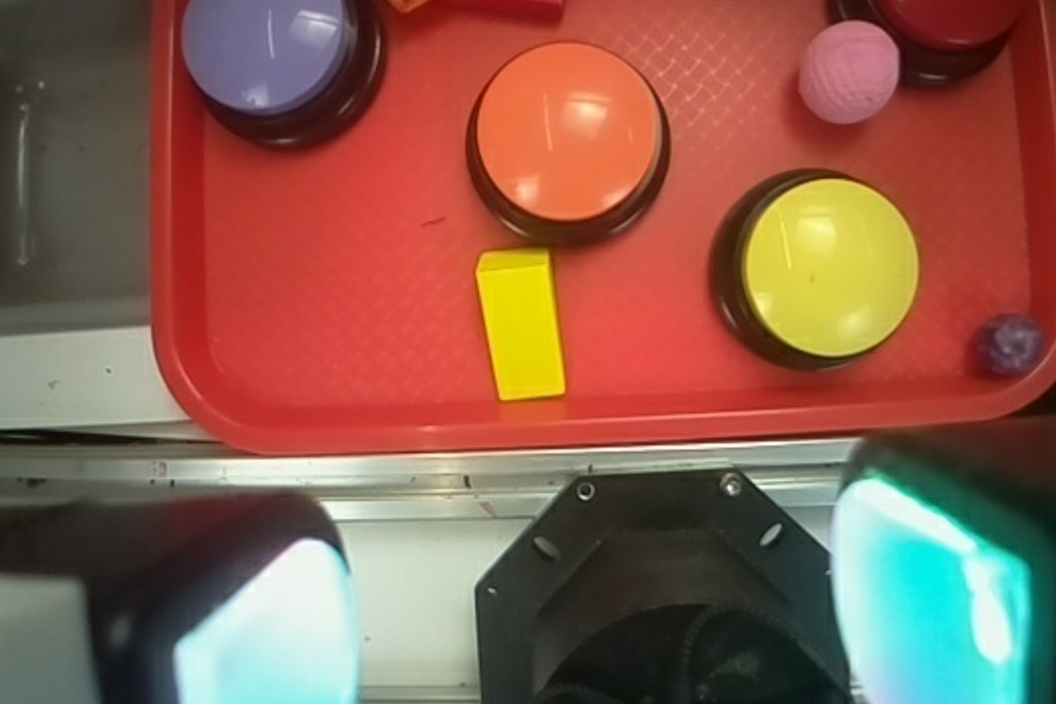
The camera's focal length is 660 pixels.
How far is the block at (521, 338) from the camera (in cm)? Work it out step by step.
Physical size ≈ 6.3 cm
Endpoints: (511, 250), (529, 399)
Apparent size = √((529 − 511)² + (399 − 250)²) = 150 px
Distance from the camera = focal length × physical size ÷ apparent size = 660 × 6.3 ÷ 150 = 27.7 cm
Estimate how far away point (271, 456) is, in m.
0.279
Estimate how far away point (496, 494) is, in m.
0.276
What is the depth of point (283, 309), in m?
0.286
